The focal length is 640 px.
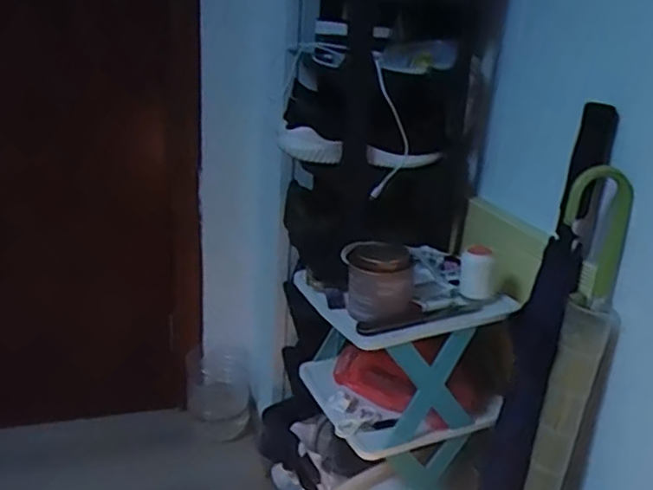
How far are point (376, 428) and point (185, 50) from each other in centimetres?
79.7

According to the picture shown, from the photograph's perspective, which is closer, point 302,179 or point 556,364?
point 556,364

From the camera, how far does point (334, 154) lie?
3.210 feet

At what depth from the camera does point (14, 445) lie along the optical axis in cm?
133.0

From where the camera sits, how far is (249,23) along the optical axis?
4.555ft

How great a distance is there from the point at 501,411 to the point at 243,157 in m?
0.762

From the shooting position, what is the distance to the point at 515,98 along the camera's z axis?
100.7cm

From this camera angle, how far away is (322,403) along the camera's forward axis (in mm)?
960

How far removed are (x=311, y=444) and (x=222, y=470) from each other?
0.400 m

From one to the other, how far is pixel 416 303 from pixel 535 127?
37.5 centimetres

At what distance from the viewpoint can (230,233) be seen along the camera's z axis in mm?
1424

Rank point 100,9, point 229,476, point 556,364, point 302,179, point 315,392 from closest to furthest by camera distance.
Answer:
point 556,364
point 100,9
point 315,392
point 302,179
point 229,476

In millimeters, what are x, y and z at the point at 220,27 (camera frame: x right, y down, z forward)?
(-219, -450, 1313)

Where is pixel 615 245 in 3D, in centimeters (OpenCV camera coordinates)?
(35.5, 0.1, 78.1)

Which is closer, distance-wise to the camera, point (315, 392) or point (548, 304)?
point (548, 304)

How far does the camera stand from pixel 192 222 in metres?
1.400

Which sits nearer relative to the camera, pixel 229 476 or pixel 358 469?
pixel 358 469

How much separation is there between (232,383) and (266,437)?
0.852 feet

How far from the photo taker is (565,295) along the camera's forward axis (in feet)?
2.681

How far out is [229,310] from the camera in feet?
4.857

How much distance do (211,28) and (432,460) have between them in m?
0.929

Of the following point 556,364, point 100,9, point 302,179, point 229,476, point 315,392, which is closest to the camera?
point 556,364

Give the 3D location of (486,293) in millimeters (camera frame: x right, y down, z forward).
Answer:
(220, 66, 877)
